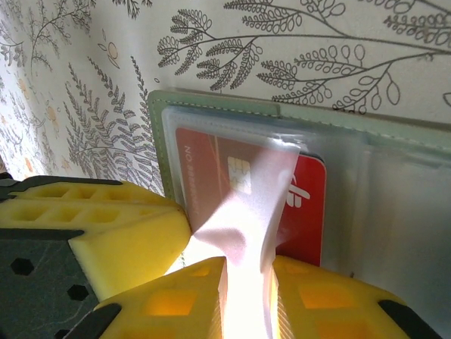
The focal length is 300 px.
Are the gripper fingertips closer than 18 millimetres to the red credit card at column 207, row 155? No
